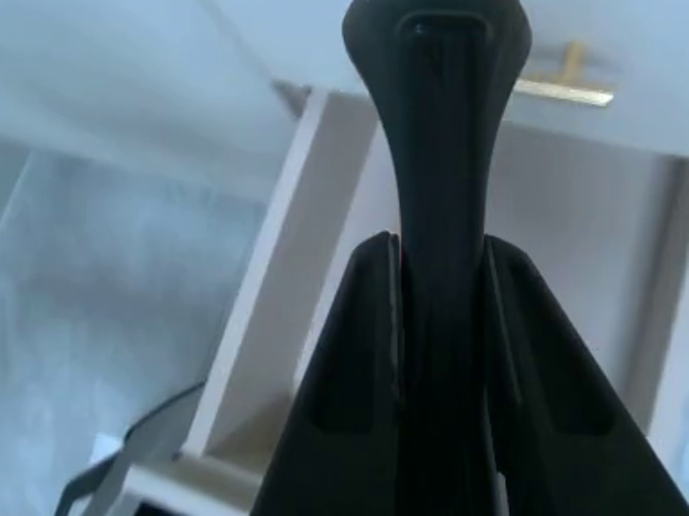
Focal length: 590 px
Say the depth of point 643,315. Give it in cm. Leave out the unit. 55
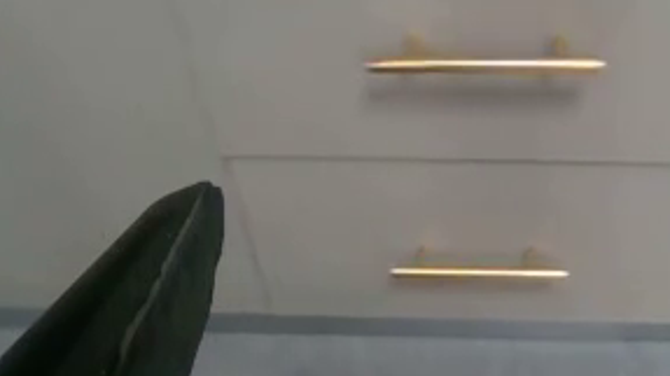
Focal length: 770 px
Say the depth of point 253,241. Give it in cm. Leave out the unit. 73
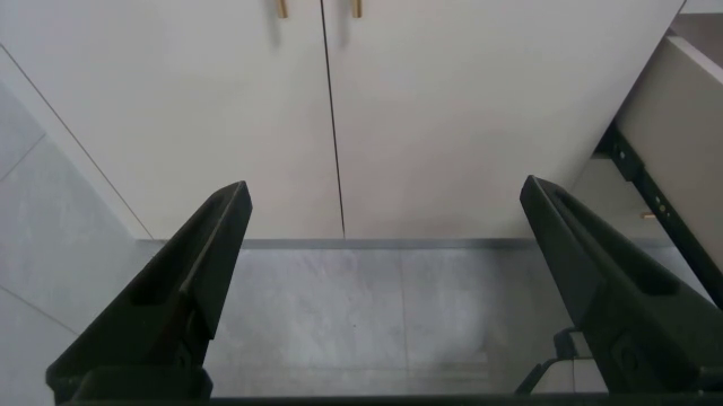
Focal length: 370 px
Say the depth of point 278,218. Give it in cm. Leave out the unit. 68
